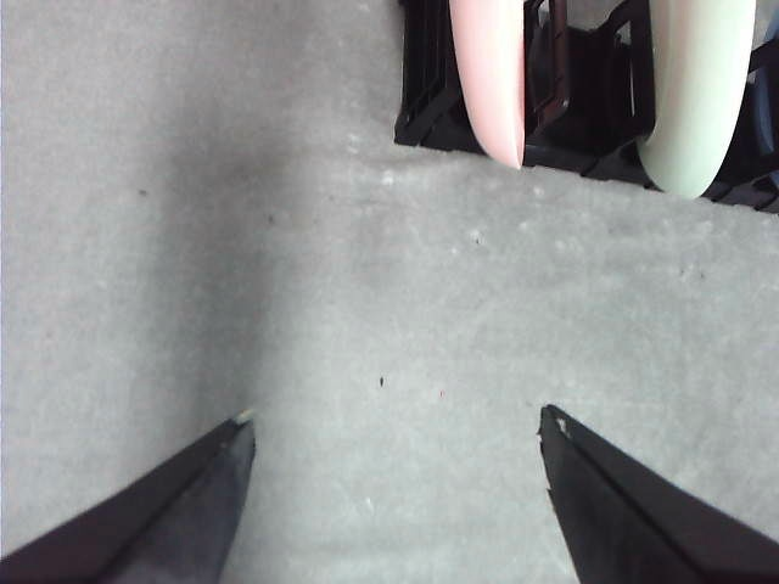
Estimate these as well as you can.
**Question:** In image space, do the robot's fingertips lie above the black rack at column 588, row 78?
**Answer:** No.

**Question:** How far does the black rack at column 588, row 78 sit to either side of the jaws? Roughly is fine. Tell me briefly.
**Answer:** Maybe 0.15m right.

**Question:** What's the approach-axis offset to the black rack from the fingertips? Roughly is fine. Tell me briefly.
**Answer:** About 0.36m, forward only.

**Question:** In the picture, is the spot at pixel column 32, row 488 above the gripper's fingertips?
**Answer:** No.

